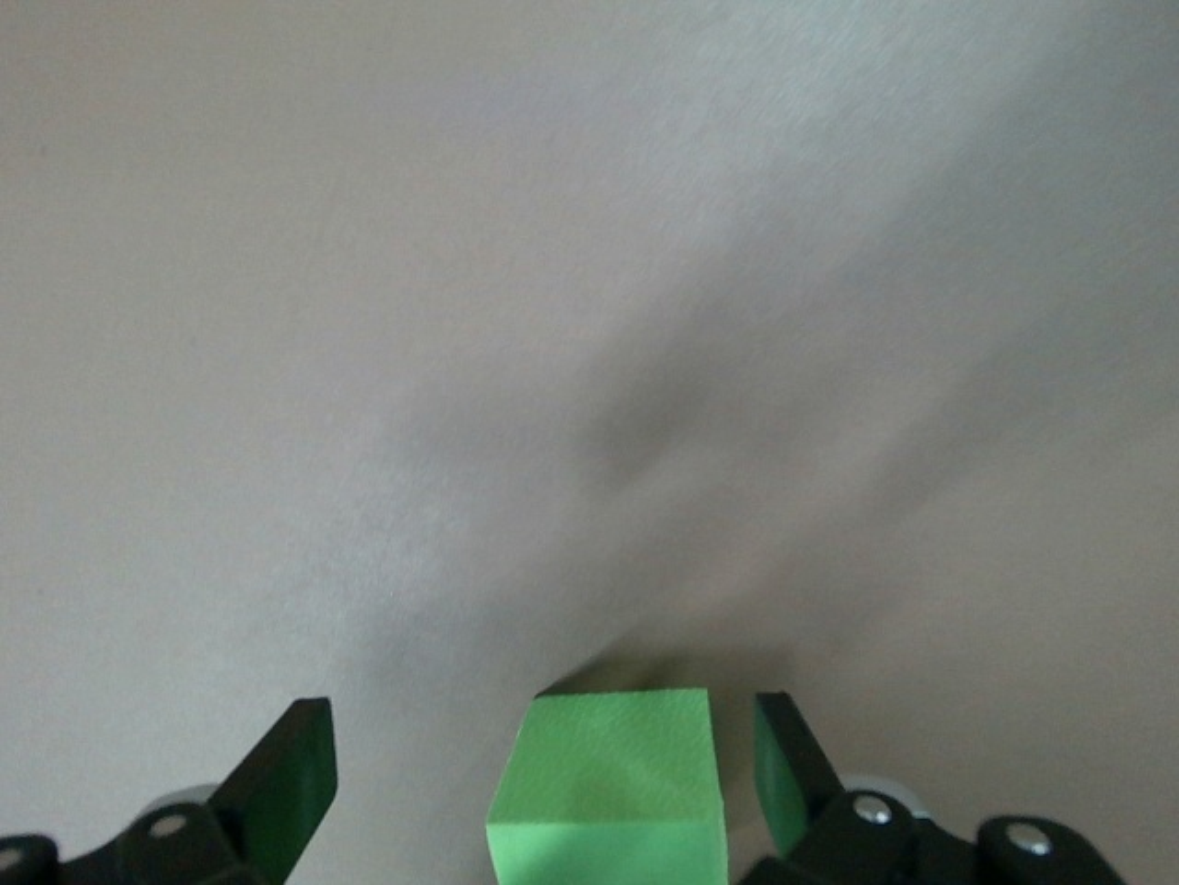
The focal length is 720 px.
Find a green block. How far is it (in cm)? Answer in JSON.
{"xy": [608, 801], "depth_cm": 18.9}
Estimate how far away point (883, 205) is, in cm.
19.3
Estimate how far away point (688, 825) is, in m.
0.18
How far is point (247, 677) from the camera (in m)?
0.26
